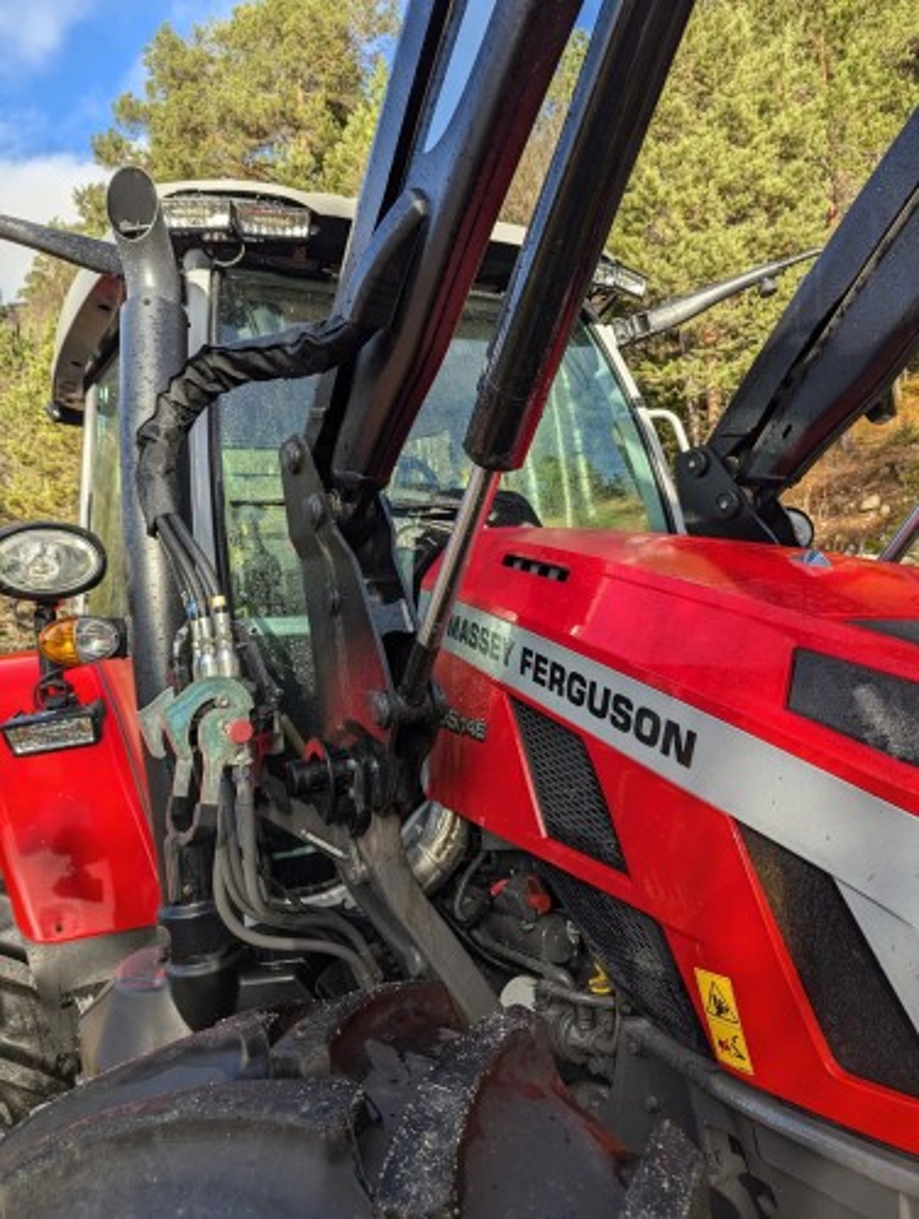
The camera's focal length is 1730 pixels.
Which is at a greater distance from the camera, the hydraulic hose at (221, 379) or the tractor cab? Answer in a sentence. Answer: From the camera's viewpoint, the farther of the hydraulic hose at (221, 379) and the tractor cab is the tractor cab.
Going by depth from the camera, is the surface at (362, 521) the nearer one relative to the windscreen? Answer: yes
Tell me how far into the scene the massey ferguson lettering at (568, 685) sits, measured from the camera. Answer in centimetres. Answer in a sentence. Answer: The depth at the massey ferguson lettering at (568, 685) is 329 cm.
Estimate the camera's range to the hydraulic hose coupling at (223, 638). Answer in centimetres. Answer in a sentence. Answer: The distance from the camera to the hydraulic hose coupling at (223, 638) comes out to 335 cm.
Which is farther out, the surface at (304, 350) or the surface at (138, 856)? Answer in a sentence. Answer: Depth comparison of the surface at (304, 350) and the surface at (138, 856): the farther is the surface at (138, 856).
Is the side panel vent at (631, 956) in excess of 500 cm from the lens? Answer: no
How far away from the viewer does the surface at (438, 247) sit in centimetres? Answer in a sentence. Answer: The range from the camera to the surface at (438, 247) is 313 cm.
